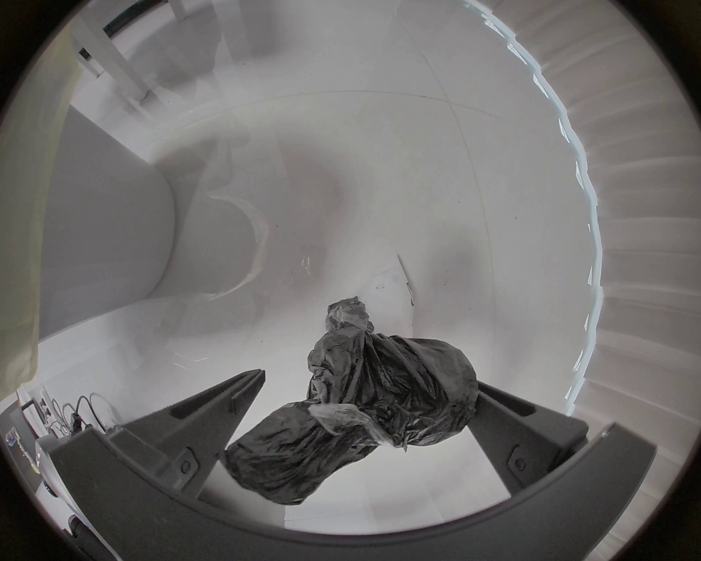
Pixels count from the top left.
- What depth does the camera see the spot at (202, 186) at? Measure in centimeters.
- Its depth is about 17.0 centimeters.
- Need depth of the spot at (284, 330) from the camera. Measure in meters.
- I'd estimate 0.204 meters.
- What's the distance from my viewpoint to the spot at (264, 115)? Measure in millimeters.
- 173 millimeters.
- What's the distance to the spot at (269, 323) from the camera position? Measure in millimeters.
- Approximately 200 millimeters.
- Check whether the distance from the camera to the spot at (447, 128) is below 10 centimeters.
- Nope
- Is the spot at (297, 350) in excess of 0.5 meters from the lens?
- Nope
